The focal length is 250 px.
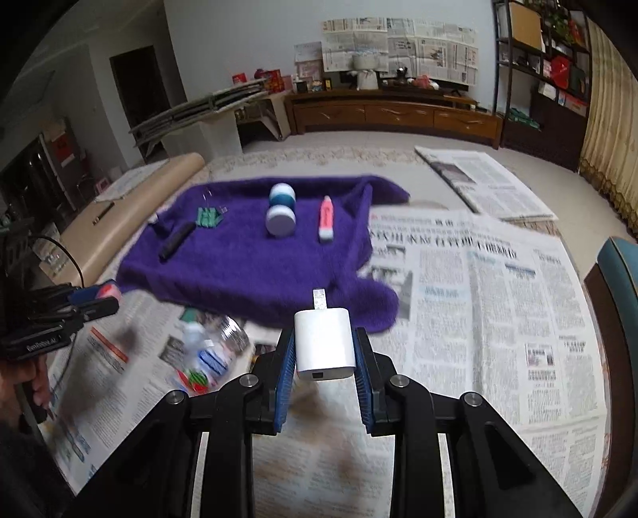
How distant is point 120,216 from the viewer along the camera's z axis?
15.04 inches

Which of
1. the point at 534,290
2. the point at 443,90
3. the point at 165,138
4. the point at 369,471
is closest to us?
the point at 369,471

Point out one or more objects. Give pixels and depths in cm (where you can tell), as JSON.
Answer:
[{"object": "blue chair", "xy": [622, 271]}, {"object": "white charger plug", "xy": [324, 345], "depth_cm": 10.1}]

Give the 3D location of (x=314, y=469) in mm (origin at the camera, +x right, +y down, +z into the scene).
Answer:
(-7, 142, 135)

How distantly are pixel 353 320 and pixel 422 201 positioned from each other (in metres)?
0.22

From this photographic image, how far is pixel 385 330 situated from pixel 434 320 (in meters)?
0.05

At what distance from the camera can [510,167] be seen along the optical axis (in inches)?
50.88

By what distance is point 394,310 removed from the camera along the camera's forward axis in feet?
0.69

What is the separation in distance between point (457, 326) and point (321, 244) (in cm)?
17.1

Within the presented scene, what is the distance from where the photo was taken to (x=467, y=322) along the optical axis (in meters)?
0.20

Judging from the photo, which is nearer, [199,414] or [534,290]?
[199,414]

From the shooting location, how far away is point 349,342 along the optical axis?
0.10 m

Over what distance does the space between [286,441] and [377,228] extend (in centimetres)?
25.3

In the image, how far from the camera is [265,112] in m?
1.78

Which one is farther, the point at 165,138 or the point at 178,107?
the point at 165,138

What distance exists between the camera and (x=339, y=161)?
0.45 metres

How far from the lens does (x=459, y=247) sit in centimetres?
25.3

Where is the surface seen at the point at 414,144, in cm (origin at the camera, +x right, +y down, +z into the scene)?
(66.6, -93.9, 154.4)
